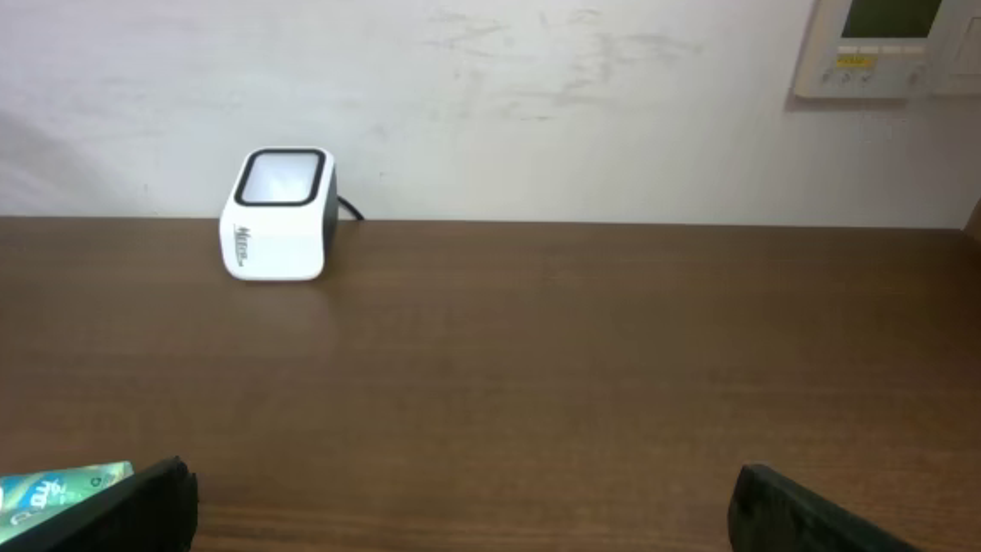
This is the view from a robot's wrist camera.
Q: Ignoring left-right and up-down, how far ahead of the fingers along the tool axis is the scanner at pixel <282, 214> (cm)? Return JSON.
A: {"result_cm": 38.9}
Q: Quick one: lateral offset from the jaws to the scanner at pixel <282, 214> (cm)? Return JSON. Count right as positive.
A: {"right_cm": -15.6}
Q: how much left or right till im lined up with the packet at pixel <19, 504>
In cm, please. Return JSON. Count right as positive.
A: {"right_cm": -20.5}
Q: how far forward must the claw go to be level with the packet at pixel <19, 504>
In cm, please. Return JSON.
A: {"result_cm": 11.8}
